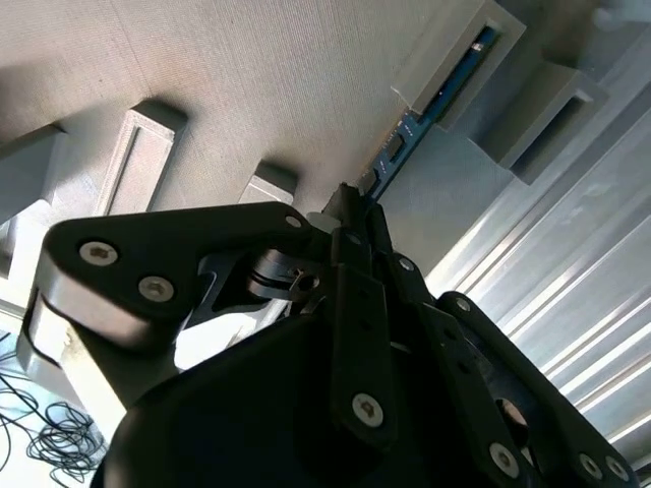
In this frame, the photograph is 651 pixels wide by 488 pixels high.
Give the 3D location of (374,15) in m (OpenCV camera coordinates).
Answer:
(0.017, -0.074, 0.132)

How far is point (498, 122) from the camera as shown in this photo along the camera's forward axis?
142 millimetres

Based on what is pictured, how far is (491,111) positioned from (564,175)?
0.05m

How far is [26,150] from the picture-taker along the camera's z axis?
137 mm

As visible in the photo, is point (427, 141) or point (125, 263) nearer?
point (125, 263)

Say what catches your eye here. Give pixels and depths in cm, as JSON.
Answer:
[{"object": "grey holder plate", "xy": [254, 81], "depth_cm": 14.2}]

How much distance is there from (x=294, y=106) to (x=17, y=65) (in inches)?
3.86

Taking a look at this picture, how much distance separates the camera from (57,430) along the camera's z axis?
4.674 ft

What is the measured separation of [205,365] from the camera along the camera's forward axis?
0.226 feet

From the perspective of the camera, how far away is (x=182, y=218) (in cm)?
9.7

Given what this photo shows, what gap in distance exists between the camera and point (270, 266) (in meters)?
0.11

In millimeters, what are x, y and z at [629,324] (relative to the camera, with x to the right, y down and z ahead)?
(158, 44, 207)

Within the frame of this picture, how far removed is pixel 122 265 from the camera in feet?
0.25

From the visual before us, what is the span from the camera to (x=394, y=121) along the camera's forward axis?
149mm

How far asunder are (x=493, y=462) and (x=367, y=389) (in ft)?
0.08

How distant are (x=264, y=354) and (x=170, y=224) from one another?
39 millimetres

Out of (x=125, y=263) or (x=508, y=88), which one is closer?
(x=125, y=263)

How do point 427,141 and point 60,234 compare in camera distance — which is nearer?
point 60,234
